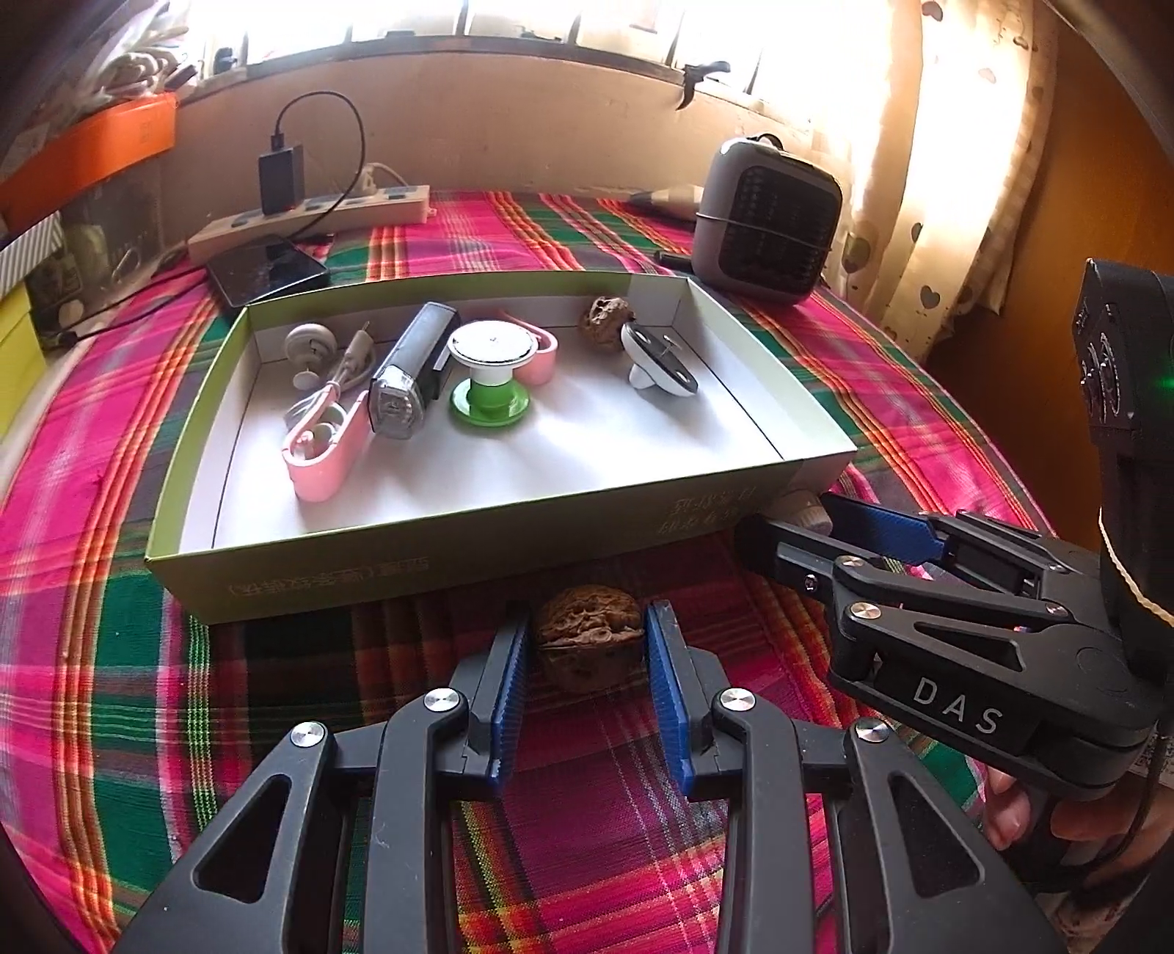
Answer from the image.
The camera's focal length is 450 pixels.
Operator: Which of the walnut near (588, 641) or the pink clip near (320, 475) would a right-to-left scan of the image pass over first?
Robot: The walnut.
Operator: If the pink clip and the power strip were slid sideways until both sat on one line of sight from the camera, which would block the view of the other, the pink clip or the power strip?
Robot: The pink clip.
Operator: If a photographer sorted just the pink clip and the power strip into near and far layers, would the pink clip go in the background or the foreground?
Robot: The foreground.
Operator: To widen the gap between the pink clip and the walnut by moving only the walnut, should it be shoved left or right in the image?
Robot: Right.
